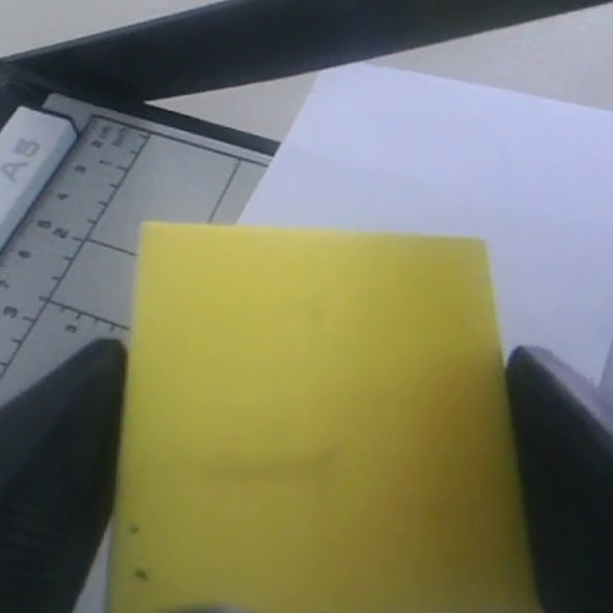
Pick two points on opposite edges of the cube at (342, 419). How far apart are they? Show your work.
Actual size: about 5.6 cm
Endpoints: (123, 419), (508, 419)
Apparent size = 508 - 123 = 385 px
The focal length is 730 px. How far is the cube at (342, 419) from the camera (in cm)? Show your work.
Depth = focal length * actual size / apparent size = 730 * 5.6 / 385 = 10.6 cm
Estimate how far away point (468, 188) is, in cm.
21.5
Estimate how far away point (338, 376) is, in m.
0.106
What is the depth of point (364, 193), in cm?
21.3
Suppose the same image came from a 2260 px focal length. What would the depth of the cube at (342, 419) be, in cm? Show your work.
Depth = focal length * actual size / apparent size = 2260 * 5.6 / 385 = 32.9 cm
